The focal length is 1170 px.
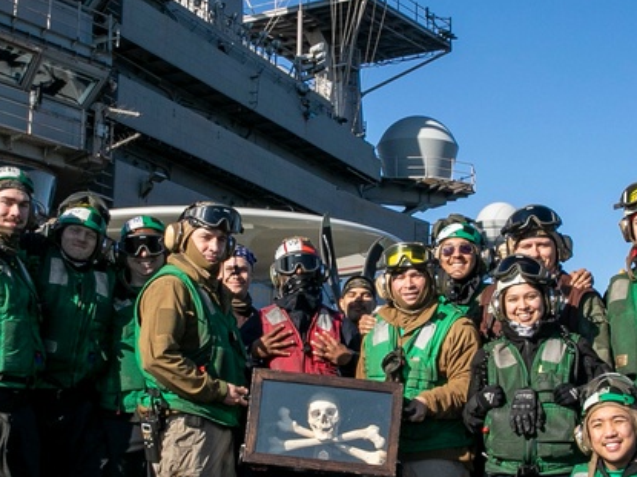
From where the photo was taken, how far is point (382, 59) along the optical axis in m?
50.4

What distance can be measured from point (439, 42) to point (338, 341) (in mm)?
43659

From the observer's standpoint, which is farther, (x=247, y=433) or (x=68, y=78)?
(x=68, y=78)

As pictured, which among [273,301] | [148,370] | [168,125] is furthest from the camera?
[168,125]

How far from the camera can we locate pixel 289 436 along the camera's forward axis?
6.15 meters

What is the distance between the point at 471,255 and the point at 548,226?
71cm

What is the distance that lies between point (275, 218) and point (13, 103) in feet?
32.4

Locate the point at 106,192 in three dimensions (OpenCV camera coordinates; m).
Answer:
(-5.86, -1.28, 32.45)

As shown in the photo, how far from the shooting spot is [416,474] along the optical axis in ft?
21.0

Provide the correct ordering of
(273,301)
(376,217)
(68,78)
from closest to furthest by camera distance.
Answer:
(273,301) → (68,78) → (376,217)

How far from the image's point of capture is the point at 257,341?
724 cm

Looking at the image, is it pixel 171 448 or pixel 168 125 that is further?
pixel 168 125

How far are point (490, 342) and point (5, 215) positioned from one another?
269cm

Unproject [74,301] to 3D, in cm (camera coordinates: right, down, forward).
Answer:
(-137, 35, 662)

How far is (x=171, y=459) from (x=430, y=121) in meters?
45.8

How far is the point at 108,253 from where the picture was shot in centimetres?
728

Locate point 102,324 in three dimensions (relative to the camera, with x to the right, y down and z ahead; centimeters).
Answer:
(-125, 49, 680)

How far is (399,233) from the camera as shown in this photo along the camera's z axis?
4801cm

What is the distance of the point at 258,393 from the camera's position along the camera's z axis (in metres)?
6.15

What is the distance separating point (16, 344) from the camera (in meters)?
6.11

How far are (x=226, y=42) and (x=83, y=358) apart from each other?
34476mm

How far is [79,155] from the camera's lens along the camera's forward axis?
29432mm

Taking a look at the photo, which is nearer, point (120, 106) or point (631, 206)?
point (631, 206)
